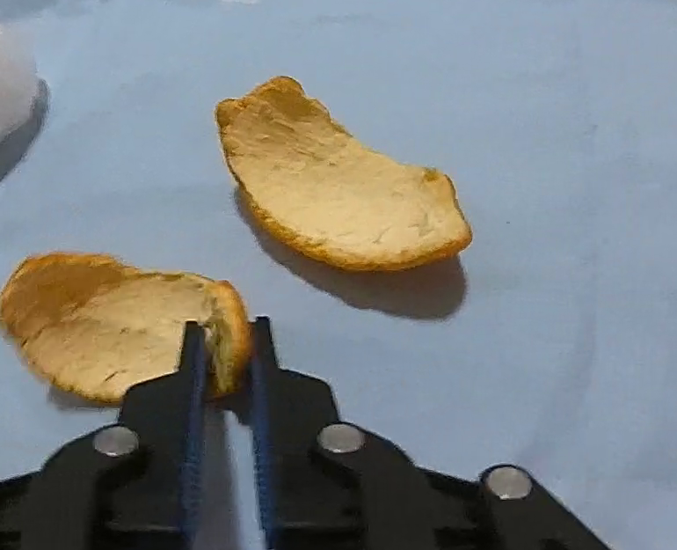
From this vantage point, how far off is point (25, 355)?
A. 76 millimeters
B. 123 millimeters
B. 123 millimeters
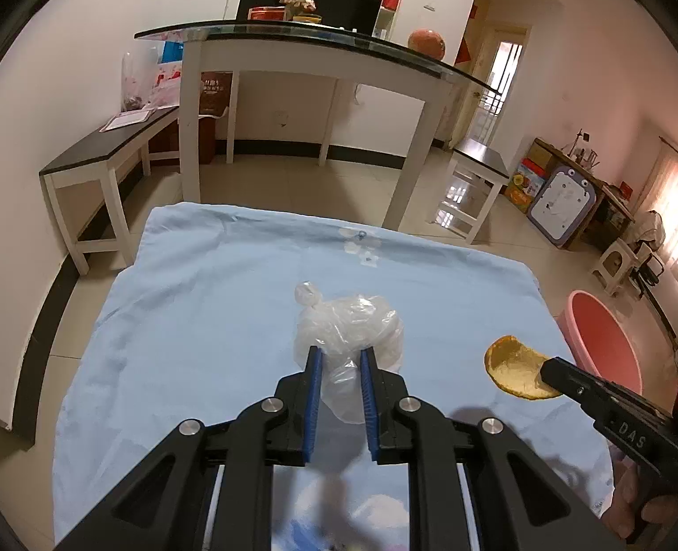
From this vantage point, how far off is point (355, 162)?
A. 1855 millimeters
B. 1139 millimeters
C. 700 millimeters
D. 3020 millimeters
A. 1855 millimeters
